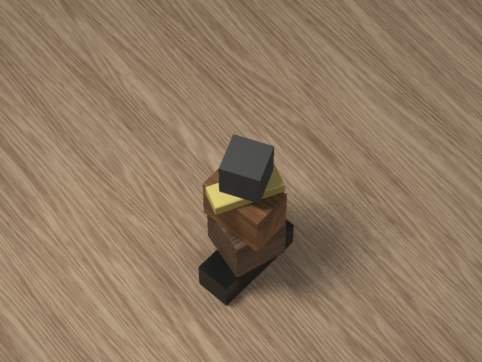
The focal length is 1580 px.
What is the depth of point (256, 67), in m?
1.587
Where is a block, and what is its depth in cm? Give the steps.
Position in the image: (246, 168)
Edges: (237, 196), (254, 140)
Size in the image = √((254 − 237)² + (196 − 140)²) = 59 px
Actual size ≈ 5.0 cm
Depth = focal length × actual size ÷ size in the image = 1580 × 5.0 ÷ 59 = 133.9 cm
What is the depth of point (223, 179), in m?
1.323
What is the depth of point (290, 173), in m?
1.521
